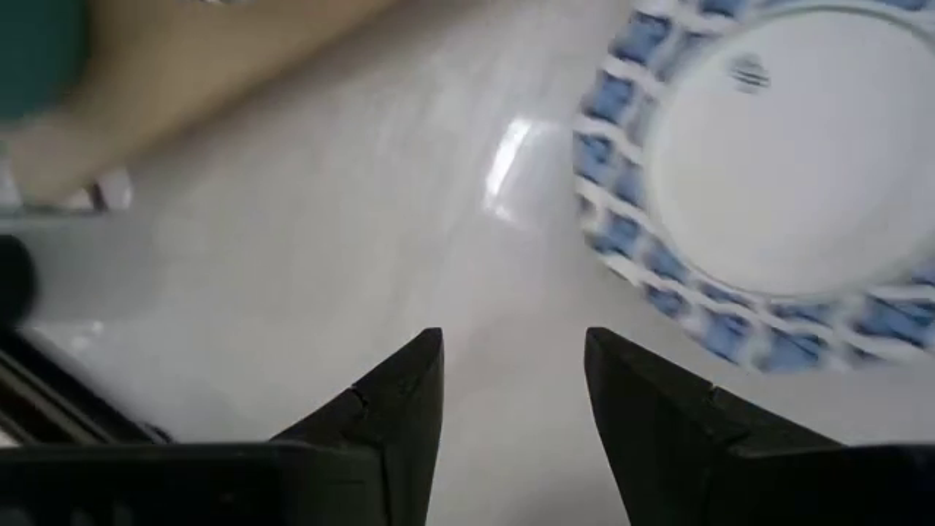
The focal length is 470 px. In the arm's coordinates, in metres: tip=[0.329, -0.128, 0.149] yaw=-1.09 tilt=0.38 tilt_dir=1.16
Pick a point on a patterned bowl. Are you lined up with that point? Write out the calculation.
Patterned bowl: at (791, 161)
Spot straight below the gripper: (561, 288)
Gap right in the image ≈ 0.105 m
Gap up in the image ≈ 0.060 m
Image right, in the arm's axes = (cos(yaw), sin(yaw)) = (cos(-1.09), sin(-1.09)) = (0.462, -0.887)
Image up, in the arm's axes = (-sin(yaw), cos(yaw)) = (0.887, 0.462)
Move = gap right × image right + gap up × image up = 0.105 × (0.462, -0.887) + 0.060 × (0.887, 0.462) = (0.102, -0.065) m
Target = tip + move = (0.329, -0.128) + (0.102, -0.065) = (0.431, -0.193) m
Length of the move = √(0.102² + (-0.065)²) = 0.121 m
Lined up (within 0.02 m)? 0.121 ≥ 0.02, so no
